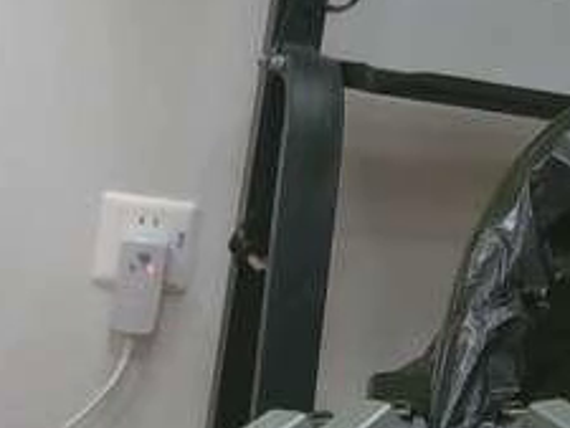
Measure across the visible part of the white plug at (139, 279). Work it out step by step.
Real span ≈ 9.1 cm
Edges: (132, 332), (146, 231)
Span in the image = sqrt((146 - 132)^2 + (332 - 231)^2) = 102 px
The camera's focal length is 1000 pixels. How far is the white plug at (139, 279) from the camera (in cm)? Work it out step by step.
Distance from the camera = focal length * real span / span in the image = 1000 * 9.1 / 102 = 89.2 cm
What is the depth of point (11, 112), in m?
0.886
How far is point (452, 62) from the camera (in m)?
0.980
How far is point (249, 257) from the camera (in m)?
0.793
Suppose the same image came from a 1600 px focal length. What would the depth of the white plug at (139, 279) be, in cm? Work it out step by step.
Distance from the camera = focal length * real span / span in the image = 1600 * 9.1 / 102 = 142.7 cm
